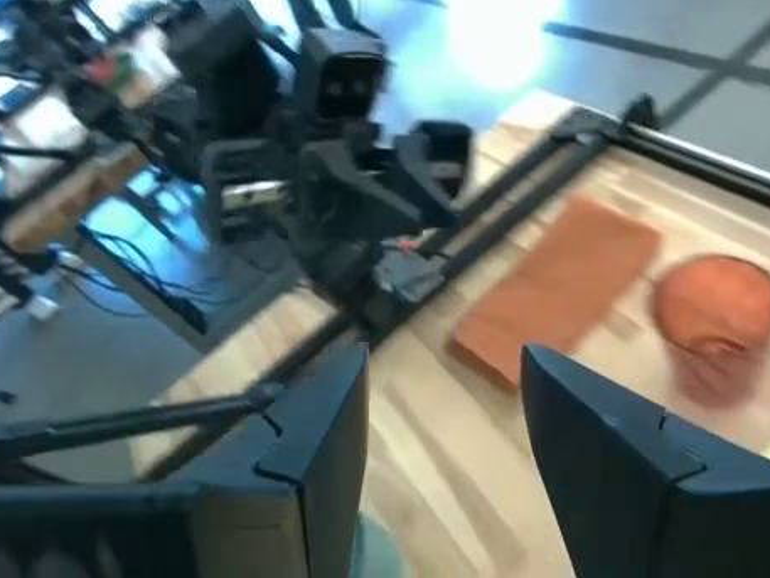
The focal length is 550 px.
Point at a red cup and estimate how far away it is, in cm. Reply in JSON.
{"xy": [718, 294], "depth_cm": 44.7}
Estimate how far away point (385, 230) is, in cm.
29.6
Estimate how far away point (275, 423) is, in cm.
7.0
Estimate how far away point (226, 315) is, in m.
1.96
